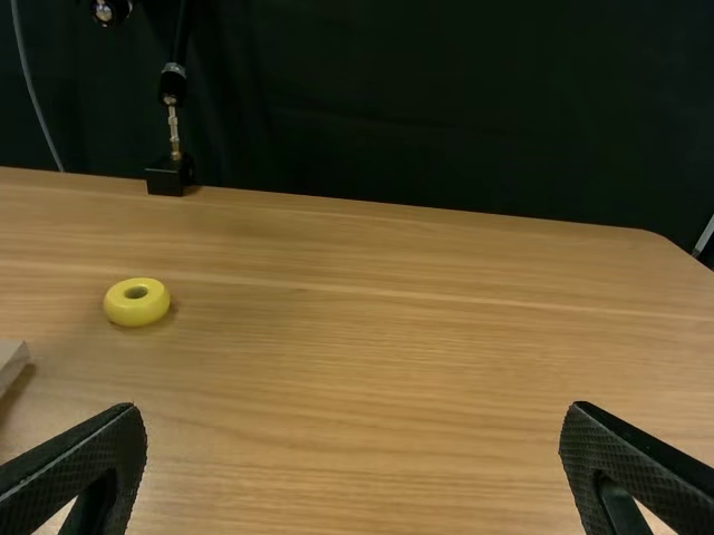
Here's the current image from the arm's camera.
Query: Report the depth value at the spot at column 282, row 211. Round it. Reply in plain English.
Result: In this image, the depth of the spot at column 282, row 211 is roughly 56 centimeters.
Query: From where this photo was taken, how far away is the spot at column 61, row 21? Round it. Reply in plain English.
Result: The distance from the camera to the spot at column 61, row 21 is 60 centimeters.
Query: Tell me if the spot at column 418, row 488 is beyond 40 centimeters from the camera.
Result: no
